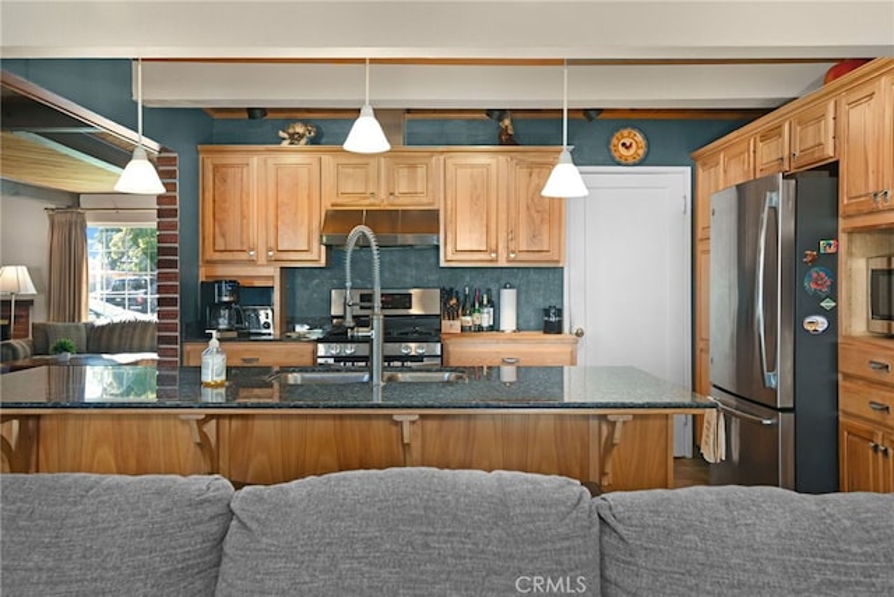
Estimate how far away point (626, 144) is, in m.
5.125
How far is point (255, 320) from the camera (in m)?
4.996
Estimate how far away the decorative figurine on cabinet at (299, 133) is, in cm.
502.7
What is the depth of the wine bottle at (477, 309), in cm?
508.2
